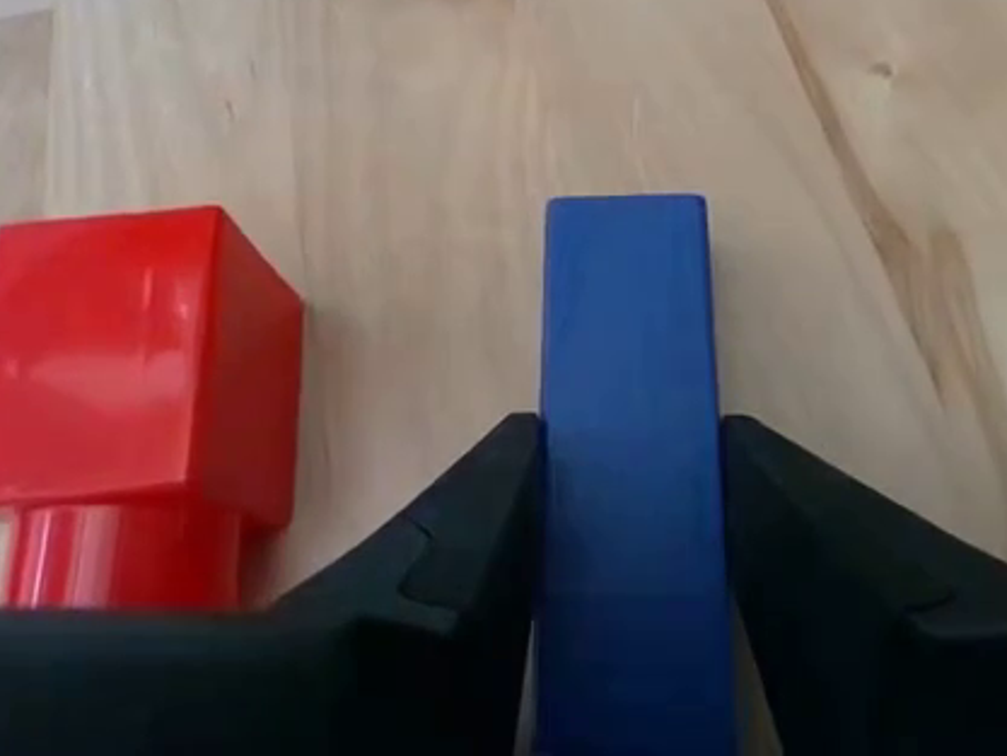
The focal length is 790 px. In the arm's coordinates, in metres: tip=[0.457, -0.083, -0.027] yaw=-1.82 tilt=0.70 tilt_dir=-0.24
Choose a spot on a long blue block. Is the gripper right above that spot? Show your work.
Long blue block: at (621, 409)
Going straight down, the gripper lands at: (629, 465)
Offset right in the image ≈ -0.001 m
Offset up in the image ≈ 0.006 m
Image right, in the arm's axes = (cos(yaw), sin(yaw)) = (cos(-1.82), sin(-1.82)) = (-0.247, -0.969)
Image up, in the arm's axes = (-sin(yaw), cos(yaw)) = (0.969, -0.247)
Move = offset right × image right + offset up × image up = -0.001 × (-0.247, -0.969) + 0.006 × (0.969, -0.247) = (0.006, -0.001) m
Target = tip + move = (0.457, -0.083) + (0.006, -0.001) = (0.463, -0.084) m
Length of the move = √(0.006² + (-0.001)²) = 0.006 m
Lined up (within 0.02 m)? 0.006 < 0.02, so yes
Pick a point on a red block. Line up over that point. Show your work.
Red block: at (129, 409)
Going straight down, the gripper lands at: (629, 465)
Offset right in the image ≈ -0.061 m
Offset up in the image ≈ 0.003 m
Image right, in the arm's axes = (cos(yaw), sin(yaw)) = (cos(-1.82), sin(-1.82)) = (-0.247, -0.969)
Image up, in the arm's axes = (-sin(yaw), cos(yaw)) = (0.969, -0.247)
Move = offset right × image right + offset up × image up = -0.061 × (-0.247, -0.969) + 0.003 × (0.969, -0.247) = (0.018, 0.058) m
Target = tip + move = (0.457, -0.083) + (0.018, 0.058) = (0.475, -0.025) m
Length of the move = √(0.018² + 0.058²) = 0.061 m
Lined up already (within 0.02 m)? 0.061 ≥ 0.02, so no
